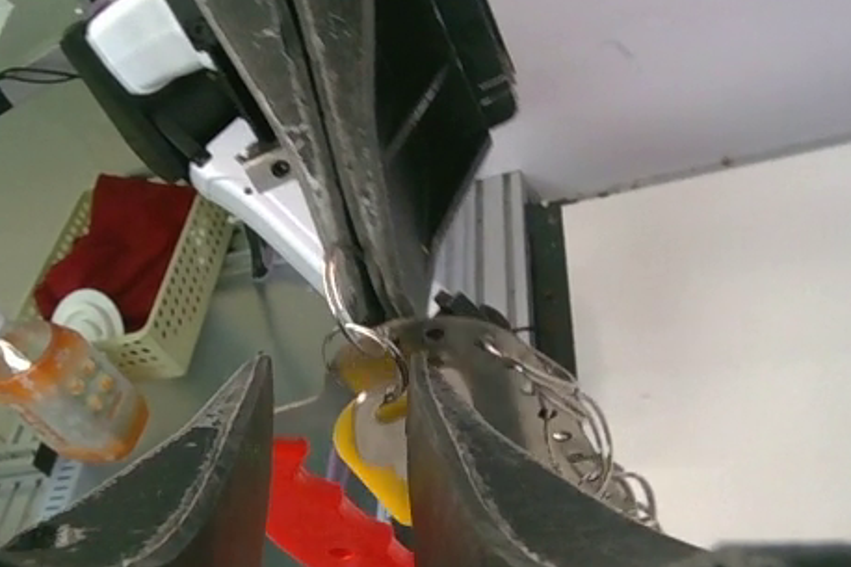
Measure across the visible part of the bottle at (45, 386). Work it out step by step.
Physical span ≈ 8.9 cm
Edges: (20, 417), (85, 340)
Span in pixels = sqrt((85 - 20)^2 + (417 - 340)^2) = 101 px
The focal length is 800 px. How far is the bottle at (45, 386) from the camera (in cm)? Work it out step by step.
Distance = focal length * physical span / span in pixels = 800 * 8.9 / 101 = 70.5 cm
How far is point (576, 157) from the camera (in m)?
0.822
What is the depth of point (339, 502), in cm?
19.8
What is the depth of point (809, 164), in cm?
69.9
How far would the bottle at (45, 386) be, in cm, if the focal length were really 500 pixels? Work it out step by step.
Distance = focal length * physical span / span in pixels = 500 * 8.9 / 101 = 44.1 cm
